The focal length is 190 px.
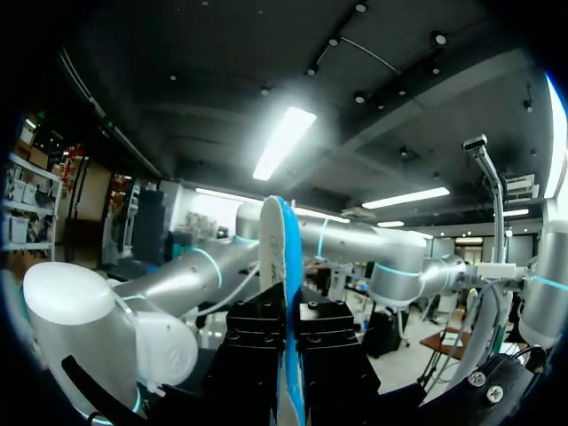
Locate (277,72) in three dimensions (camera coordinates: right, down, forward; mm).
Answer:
(-145, -1749, 1742)

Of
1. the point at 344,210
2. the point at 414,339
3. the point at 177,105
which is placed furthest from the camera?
the point at 344,210

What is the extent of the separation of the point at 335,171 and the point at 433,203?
3.092 m

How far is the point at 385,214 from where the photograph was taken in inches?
210.74

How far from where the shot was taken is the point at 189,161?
4.293 metres

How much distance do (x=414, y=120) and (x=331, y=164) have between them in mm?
1906

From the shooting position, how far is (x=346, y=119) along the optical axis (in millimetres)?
2334

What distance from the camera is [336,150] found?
8.859 ft

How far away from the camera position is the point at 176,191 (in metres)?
4.592

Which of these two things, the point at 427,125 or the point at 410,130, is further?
the point at 410,130

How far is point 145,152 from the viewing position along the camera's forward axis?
10.680 ft

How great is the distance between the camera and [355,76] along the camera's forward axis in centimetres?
158.1

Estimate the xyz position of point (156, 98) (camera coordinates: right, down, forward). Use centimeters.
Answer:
(-222.8, -202.0, 205.1)

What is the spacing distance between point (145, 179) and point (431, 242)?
864.8cm

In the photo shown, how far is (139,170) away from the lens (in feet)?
12.433

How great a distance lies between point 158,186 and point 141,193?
3.850 metres

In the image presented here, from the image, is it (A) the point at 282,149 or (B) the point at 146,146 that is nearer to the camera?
(A) the point at 282,149

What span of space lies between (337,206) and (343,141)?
2872mm

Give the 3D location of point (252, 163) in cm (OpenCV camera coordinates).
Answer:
(-84.5, -125.1, 411.2)

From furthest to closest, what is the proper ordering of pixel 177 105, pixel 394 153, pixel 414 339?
pixel 394 153 > pixel 177 105 > pixel 414 339

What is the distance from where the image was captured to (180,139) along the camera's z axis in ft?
10.987

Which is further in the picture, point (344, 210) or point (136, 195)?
point (344, 210)

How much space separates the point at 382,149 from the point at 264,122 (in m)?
2.005
